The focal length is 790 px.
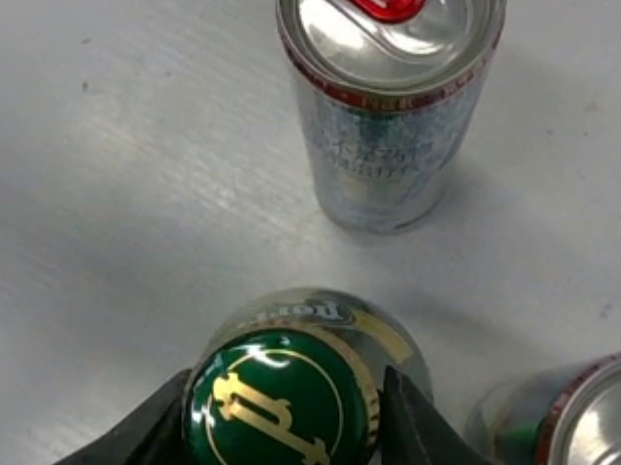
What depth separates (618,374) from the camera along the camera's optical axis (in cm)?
15.8

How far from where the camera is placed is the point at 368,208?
26.5 centimetres

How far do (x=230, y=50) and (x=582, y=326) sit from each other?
0.174m

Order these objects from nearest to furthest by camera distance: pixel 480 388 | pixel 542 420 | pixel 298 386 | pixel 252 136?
pixel 298 386
pixel 542 420
pixel 480 388
pixel 252 136

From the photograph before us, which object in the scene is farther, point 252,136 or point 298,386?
point 252,136

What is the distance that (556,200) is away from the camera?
29.8 cm

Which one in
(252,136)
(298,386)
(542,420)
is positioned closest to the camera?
(298,386)

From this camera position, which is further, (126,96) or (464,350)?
(126,96)

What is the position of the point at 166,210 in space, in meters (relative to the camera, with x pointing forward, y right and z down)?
(0.308, -0.056, -0.008)

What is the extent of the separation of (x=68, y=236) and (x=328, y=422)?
0.730ft

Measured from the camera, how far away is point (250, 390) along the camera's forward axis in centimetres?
11.0

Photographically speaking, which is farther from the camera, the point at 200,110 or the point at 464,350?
the point at 200,110

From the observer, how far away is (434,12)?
0.176 metres

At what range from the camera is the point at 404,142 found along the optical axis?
0.200 metres

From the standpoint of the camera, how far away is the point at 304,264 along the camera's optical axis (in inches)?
11.81

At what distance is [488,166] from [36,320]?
0.184m

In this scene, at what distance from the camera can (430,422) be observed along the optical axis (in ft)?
0.365

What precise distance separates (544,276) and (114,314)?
6.44 inches

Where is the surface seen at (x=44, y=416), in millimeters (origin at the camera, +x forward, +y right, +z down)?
(293, -101, 70)

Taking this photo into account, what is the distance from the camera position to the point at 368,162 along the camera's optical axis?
0.215 meters

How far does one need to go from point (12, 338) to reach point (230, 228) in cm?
9.4

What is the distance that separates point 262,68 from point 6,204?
115 millimetres

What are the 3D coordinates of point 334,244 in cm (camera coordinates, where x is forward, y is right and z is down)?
(30.1, 0.9, 0.5)
